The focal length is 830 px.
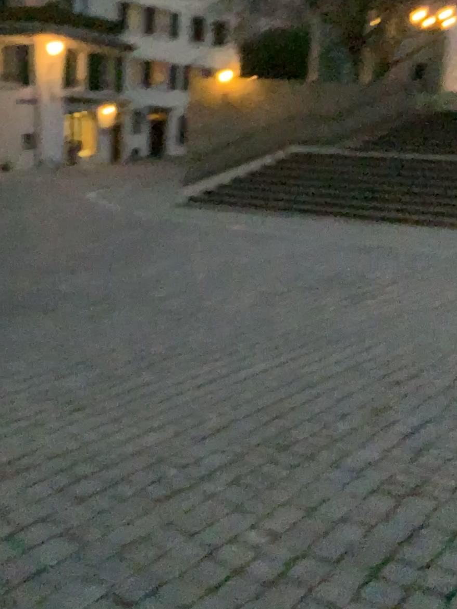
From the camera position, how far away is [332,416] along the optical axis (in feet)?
14.4

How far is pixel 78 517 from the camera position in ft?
10.0

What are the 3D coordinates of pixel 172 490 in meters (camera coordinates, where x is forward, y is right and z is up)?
(3.35, -0.22, -0.74)

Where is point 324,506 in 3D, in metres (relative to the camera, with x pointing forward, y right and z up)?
(3.27, 0.37, -0.78)

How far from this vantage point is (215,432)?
408 cm

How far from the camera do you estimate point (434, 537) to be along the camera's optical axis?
304 centimetres

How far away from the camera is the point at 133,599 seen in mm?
2514

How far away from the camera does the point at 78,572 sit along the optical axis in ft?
8.71

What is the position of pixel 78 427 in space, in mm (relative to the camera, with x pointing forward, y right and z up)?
(4045, -727, -601)

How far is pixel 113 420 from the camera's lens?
4.19 m

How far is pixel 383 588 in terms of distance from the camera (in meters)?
2.66

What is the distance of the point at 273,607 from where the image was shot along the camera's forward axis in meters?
2.51
